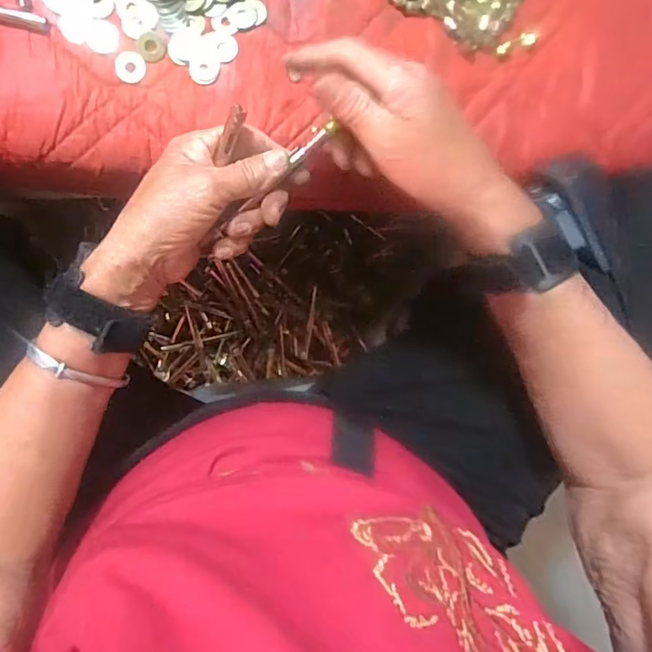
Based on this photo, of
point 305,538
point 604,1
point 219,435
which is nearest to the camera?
point 305,538

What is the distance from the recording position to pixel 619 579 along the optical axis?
1.085 ft

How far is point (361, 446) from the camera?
0.393 metres

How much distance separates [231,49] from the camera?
1.229 ft

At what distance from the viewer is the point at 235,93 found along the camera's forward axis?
378 mm

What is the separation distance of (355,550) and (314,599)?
0.116ft

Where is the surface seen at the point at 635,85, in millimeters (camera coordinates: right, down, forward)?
(248, -203, 461)

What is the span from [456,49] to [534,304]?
224 millimetres

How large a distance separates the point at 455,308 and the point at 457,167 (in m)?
0.204

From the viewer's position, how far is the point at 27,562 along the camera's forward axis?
11.72 inches

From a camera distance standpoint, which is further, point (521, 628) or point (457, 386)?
point (457, 386)

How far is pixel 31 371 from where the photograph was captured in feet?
0.963

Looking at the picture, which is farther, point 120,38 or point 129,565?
point 120,38

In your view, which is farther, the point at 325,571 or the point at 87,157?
the point at 87,157

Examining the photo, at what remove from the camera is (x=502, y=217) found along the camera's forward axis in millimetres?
314

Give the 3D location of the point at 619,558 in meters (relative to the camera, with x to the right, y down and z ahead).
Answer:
(0.151, 0.120, 0.333)

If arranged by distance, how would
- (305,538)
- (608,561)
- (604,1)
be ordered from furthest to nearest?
1. (604,1)
2. (608,561)
3. (305,538)

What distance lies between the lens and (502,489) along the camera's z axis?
47.7 centimetres

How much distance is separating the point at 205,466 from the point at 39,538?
104mm

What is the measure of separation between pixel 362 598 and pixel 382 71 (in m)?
0.268

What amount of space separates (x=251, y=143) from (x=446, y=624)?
10.43 inches

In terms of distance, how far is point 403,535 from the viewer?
0.968 feet

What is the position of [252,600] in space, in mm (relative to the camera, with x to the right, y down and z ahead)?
(-36, 121, 254)
